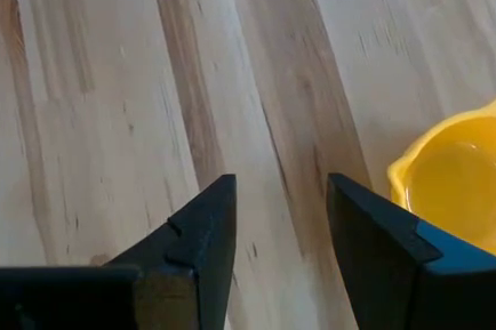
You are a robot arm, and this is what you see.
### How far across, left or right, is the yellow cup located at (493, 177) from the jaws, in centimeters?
10.7 cm to the right, more or less.

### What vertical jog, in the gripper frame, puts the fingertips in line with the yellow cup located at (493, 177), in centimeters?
Shift 3.0 cm down.

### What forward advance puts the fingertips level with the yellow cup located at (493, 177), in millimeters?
Looks like 62 mm.

